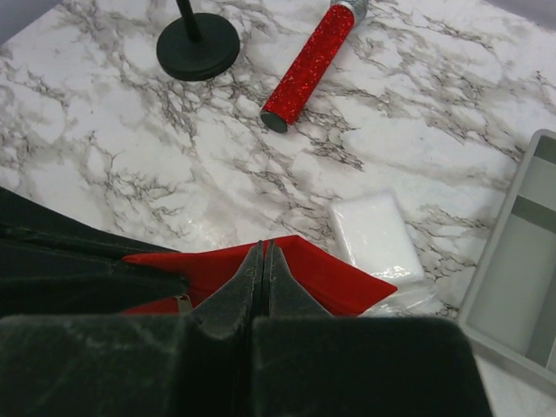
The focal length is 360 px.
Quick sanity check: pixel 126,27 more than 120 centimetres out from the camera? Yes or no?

No

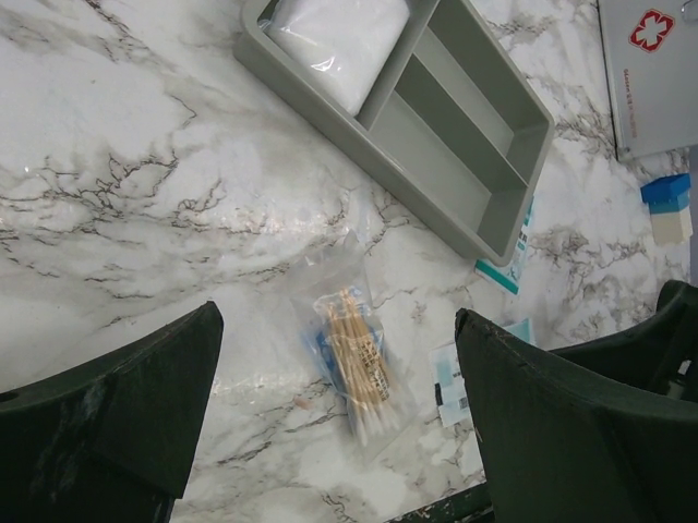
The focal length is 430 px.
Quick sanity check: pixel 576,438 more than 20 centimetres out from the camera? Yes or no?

No

